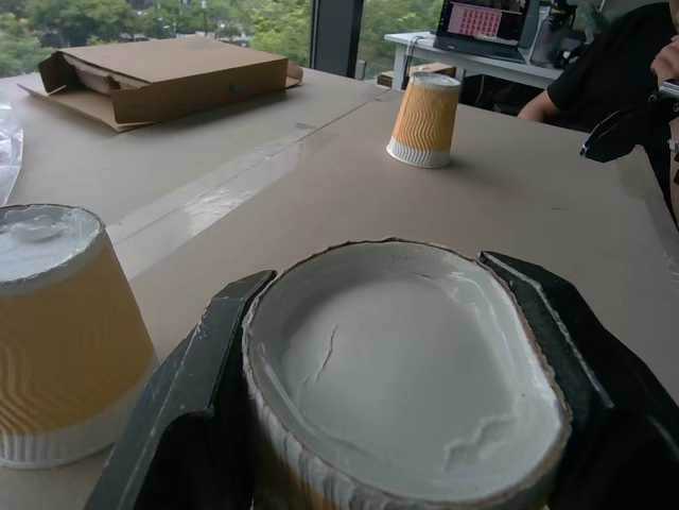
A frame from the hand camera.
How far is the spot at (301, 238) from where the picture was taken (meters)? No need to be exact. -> about 0.30 m
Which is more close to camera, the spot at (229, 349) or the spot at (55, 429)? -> the spot at (229, 349)
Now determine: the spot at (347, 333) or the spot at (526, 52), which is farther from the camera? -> the spot at (526, 52)
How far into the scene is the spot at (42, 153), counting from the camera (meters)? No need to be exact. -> about 0.35 m
